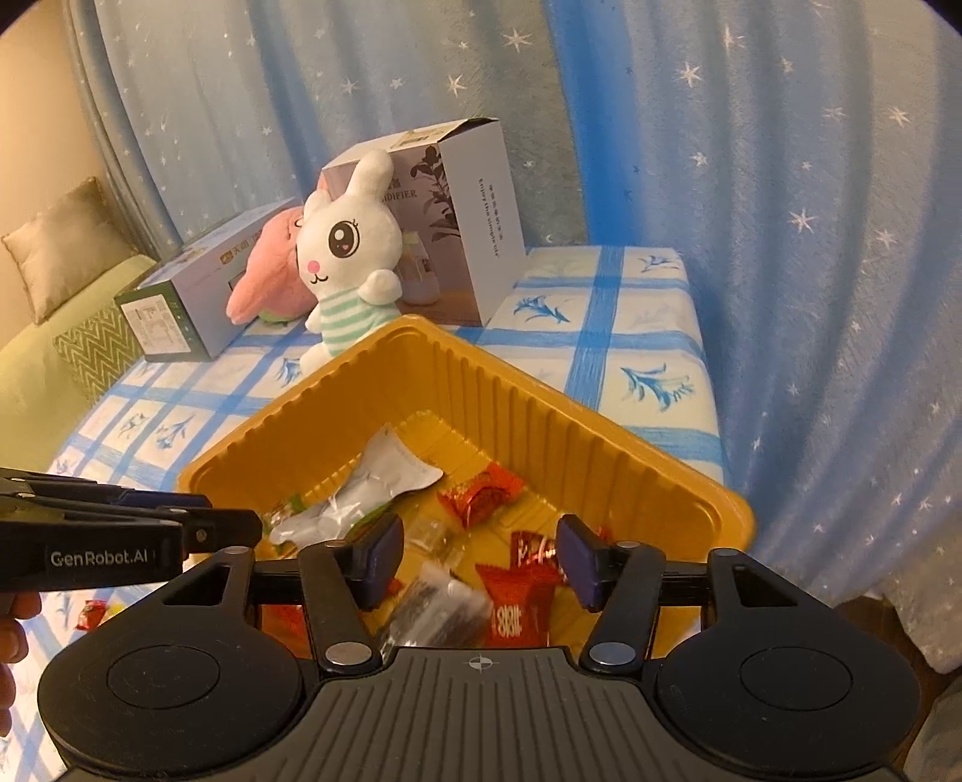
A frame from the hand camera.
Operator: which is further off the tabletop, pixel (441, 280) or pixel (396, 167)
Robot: pixel (396, 167)
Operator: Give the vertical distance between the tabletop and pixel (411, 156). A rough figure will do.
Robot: 7 inches
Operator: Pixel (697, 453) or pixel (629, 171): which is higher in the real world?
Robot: pixel (629, 171)
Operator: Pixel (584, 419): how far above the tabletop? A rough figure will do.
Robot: 3 inches
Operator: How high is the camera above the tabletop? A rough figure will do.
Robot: 9 inches
